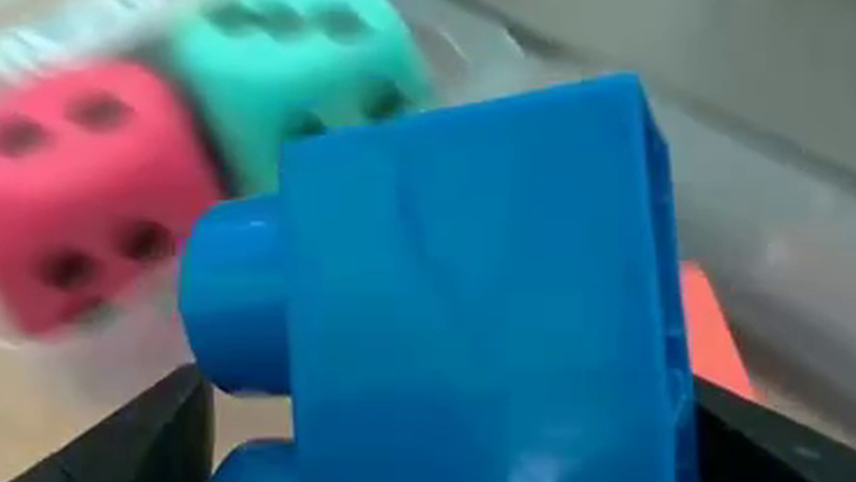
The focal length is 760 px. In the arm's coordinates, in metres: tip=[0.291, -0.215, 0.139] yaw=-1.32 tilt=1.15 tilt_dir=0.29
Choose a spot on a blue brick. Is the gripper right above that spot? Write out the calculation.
Blue brick: at (475, 383)
Where the gripper would land: (435, 395)
Error right in the picture ≈ 0.003 m
Error up in the picture ≈ -0.015 m
Picture right, in the arm's axes = (cos(yaw), sin(yaw)) = (cos(-1.32), sin(-1.32)) = (0.248, -0.969)
Picture up, in the arm's axes = (-sin(yaw), cos(yaw)) = (0.969, 0.248)
Move = error right × picture right + error up × picture up = 0.003 × (0.248, -0.969) + (-0.015) × (0.969, 0.248) = (-0.014, -0.007) m
Goal = tip + move = (0.291, -0.215) + (-0.014, -0.007) = (0.277, -0.222) m
Distance to move = √((-0.014)² + (-0.007)²) = 0.016 m
Lined up (within 0.02 m)? 0.016 < 0.02, so yes
